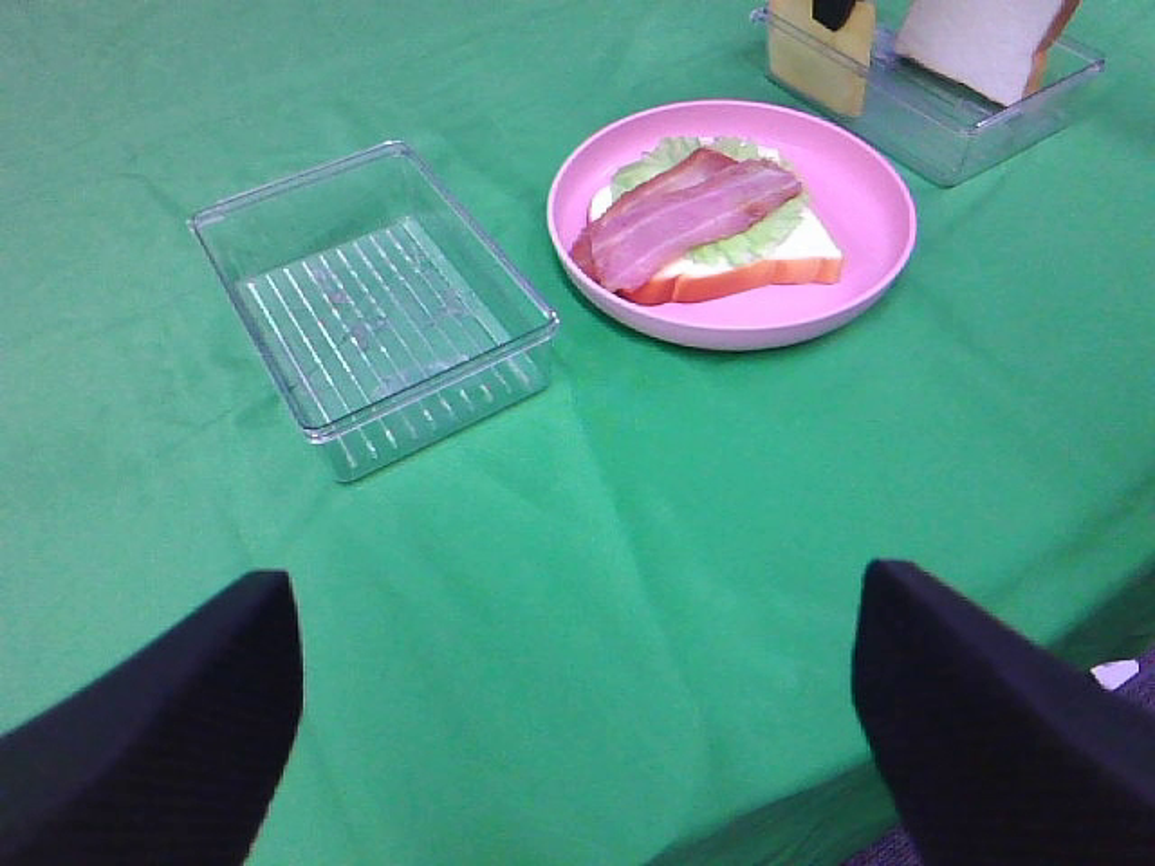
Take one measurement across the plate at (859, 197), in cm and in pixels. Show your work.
Physical size ≈ 20.8 cm
Opposite edges: (549, 224), (915, 224)
Size in pixels = 915 − 549 = 366 px
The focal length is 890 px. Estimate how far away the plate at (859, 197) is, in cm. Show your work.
Depth = focal length × physical size / size in pixels = 890 × 20.8 / 366 = 50.6 cm
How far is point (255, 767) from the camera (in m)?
0.10
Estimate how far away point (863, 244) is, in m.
0.53
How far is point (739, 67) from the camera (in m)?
0.67
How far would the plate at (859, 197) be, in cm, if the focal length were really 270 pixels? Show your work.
Depth = focal length × physical size / size in pixels = 270 × 20.8 / 366 = 15.3 cm
